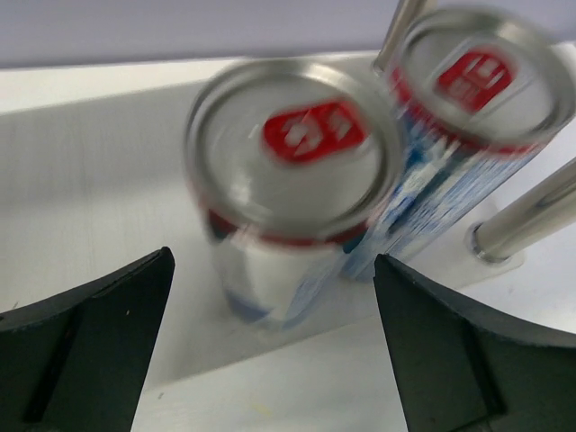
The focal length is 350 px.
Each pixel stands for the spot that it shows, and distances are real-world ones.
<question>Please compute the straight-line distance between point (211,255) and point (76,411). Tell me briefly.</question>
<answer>Straight line: 12.4 cm.</answer>
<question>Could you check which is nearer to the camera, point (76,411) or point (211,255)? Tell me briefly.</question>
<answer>Should be point (76,411).</answer>
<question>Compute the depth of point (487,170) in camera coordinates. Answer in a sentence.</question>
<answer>That's 9.1 cm.</answer>
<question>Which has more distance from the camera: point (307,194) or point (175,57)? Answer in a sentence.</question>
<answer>Point (175,57), it's more distant.</answer>
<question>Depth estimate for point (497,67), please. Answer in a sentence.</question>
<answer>The camera is 9.6 cm from point (497,67).</answer>
